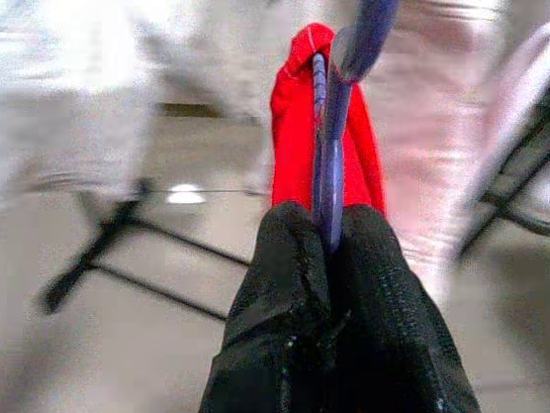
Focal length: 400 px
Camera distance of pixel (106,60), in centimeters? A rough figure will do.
45
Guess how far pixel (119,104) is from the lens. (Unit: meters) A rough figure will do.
0.47
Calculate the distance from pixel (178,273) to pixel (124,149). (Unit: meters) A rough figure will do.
0.46
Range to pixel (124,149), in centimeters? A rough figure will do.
50
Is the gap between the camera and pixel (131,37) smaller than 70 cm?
Yes
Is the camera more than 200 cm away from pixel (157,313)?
No
